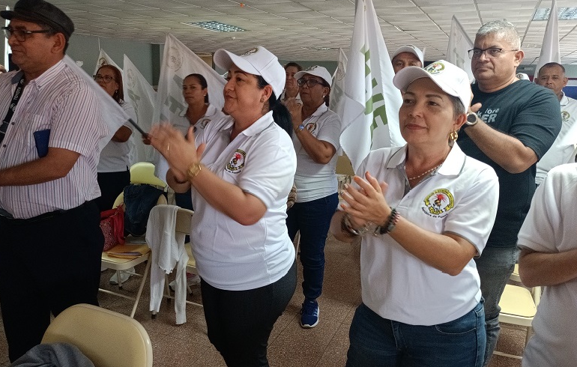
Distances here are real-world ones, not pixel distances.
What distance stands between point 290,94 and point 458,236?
116 inches

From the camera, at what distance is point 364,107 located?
2.51 m

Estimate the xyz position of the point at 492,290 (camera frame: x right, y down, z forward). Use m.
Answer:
(0.81, 0.43, 1.81)

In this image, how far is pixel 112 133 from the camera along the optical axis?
190 cm

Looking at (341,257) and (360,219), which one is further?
(341,257)

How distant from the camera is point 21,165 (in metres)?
1.60

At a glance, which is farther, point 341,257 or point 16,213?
point 341,257

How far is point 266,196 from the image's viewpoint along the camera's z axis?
144cm

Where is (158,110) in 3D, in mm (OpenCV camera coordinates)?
(-1057, -594, 3676)

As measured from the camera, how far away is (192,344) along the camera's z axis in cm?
266

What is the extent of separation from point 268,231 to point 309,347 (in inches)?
53.7

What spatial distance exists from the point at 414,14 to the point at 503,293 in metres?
5.93

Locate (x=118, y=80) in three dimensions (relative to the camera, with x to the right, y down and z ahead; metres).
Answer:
(-1.37, -0.83, 3.65)

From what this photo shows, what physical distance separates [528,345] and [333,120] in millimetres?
1882

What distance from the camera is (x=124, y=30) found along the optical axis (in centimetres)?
1033

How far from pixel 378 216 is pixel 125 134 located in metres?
2.61

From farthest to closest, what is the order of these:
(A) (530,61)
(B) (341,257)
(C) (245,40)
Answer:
(A) (530,61) → (C) (245,40) → (B) (341,257)

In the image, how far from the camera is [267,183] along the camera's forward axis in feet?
4.77

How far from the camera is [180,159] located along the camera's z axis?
1335 millimetres

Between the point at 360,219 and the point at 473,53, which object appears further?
the point at 473,53

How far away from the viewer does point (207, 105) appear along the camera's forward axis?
3.44m

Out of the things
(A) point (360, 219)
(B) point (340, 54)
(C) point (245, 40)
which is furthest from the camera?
(C) point (245, 40)

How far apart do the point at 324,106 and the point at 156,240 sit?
1.35 m
